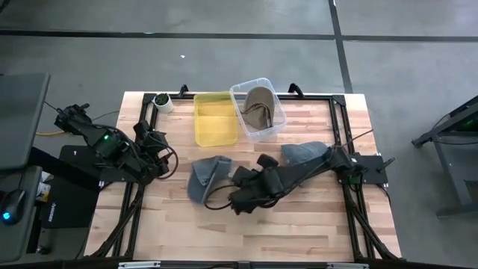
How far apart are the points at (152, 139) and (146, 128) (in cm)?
6.2
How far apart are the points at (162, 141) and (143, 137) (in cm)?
9.8
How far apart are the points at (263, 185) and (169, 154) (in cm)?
33.9
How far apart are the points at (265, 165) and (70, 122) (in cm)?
56.1
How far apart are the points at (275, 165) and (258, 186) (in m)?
0.15
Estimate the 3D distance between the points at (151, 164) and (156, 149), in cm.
7.4
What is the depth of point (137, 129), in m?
0.74
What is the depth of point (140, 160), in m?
0.62
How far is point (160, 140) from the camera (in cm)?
68.6
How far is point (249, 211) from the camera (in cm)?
73.5
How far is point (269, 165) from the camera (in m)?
0.75
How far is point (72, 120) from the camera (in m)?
0.64
